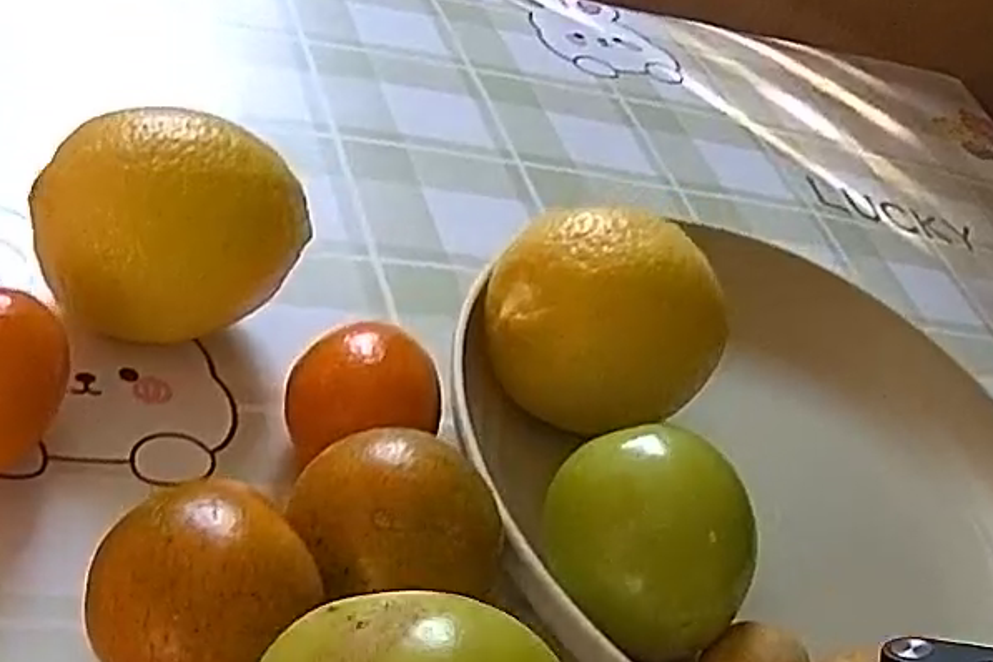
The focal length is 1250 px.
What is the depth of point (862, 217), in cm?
46.6
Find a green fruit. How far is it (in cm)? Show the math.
Location: (642, 534)
Edges: (572, 454), (734, 616)
Apparent span = √((734 - 572)² + (616 - 454)²) = 229 px
True span ≈ 4.8 cm
Distance from the camera = focal length × true span / apparent span = 1250 × 4.8 / 229 = 26.2 cm
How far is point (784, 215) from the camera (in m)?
0.443
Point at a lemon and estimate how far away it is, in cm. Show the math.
Location: (172, 227)
Edges: (36, 242), (306, 203)
Apparent span = √((306 - 36)² + (242 - 203)²) = 273 px
True span ≈ 6.1 cm
Distance from the camera = focal length × true span / apparent span = 1250 × 6.1 / 273 = 27.9 cm
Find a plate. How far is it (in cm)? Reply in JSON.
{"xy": [902, 496], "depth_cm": 34.0}
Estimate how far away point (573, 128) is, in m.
0.433
